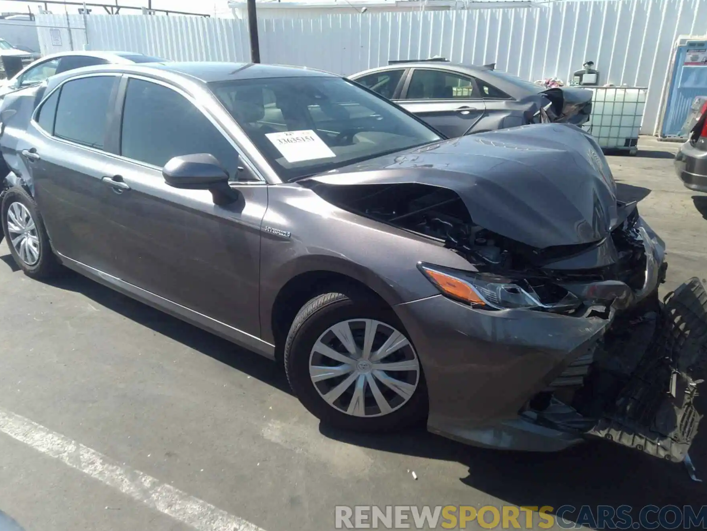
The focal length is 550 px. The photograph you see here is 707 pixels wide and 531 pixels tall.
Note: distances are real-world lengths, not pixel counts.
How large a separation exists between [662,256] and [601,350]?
35.9 inches

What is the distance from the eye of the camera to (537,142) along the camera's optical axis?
3148 mm

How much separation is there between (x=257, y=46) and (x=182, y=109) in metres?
10.9

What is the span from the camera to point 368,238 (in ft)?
8.03

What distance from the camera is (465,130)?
23.9 ft

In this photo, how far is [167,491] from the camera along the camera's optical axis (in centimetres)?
241

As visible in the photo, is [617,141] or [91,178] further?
[617,141]

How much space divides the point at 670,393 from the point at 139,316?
337cm

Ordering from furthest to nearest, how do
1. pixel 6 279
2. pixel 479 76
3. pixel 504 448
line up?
pixel 479 76 > pixel 6 279 > pixel 504 448

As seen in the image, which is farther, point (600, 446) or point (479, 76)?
point (479, 76)

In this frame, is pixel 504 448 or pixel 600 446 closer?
pixel 504 448

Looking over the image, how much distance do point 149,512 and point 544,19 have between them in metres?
13.0

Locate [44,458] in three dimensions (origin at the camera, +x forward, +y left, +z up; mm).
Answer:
(2615, 1480, -923)

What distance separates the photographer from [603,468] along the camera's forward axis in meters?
2.54

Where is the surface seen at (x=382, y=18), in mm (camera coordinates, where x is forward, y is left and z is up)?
(13928, -739, 6274)

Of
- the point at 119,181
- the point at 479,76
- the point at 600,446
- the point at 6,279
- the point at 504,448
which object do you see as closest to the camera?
the point at 504,448

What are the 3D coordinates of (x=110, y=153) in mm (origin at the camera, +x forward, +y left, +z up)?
(3524, 1572, 727)

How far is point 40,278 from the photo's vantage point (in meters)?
4.55

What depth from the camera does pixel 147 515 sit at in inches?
90.1

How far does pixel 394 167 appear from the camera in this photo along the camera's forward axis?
2.63 meters

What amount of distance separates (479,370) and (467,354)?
0.08m

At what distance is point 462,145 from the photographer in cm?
314

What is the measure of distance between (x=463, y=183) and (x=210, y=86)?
1.65m
